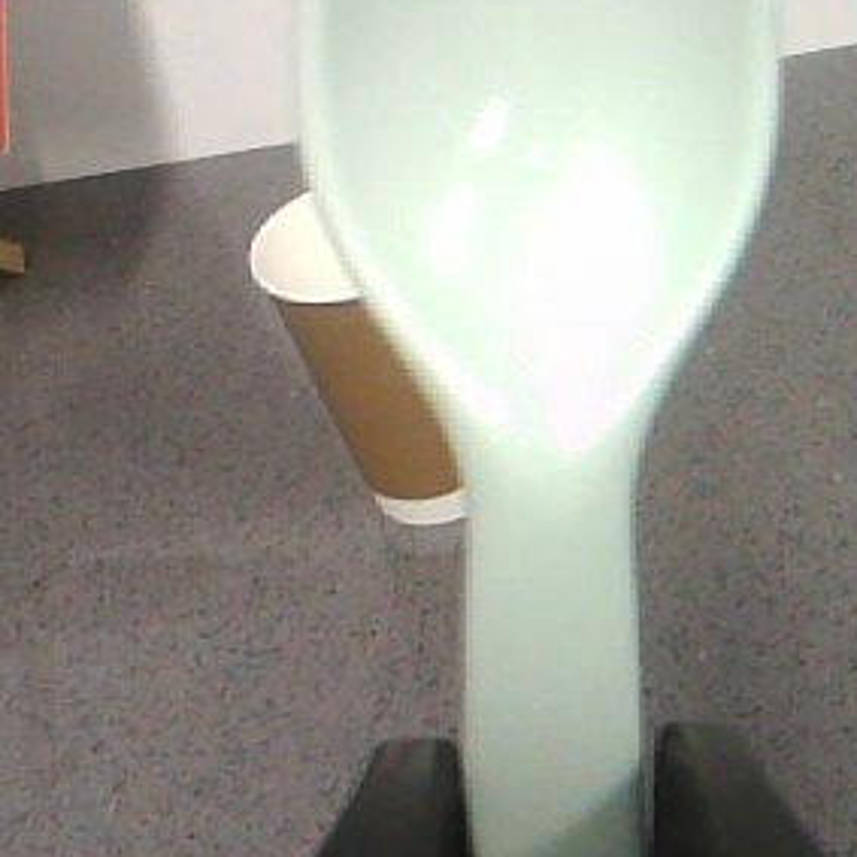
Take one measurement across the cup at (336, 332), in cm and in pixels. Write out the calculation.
True size ≈ 14.7 cm
Endpoints: (273, 214), (440, 523)
Size in pixels = sqrt((440 - 273)^2 + (523 - 214)^2) = 351 px
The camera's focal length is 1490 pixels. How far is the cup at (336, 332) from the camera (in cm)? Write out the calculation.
Depth = focal length * true size / size in pixels = 1490 * 14.7 / 351 = 62.4 cm
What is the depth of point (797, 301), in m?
0.717
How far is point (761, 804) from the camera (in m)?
0.099
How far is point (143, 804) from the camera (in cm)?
56.0
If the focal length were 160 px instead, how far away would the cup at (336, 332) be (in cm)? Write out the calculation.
Depth = focal length * true size / size in pixels = 160 * 14.7 / 351 = 6.7 cm
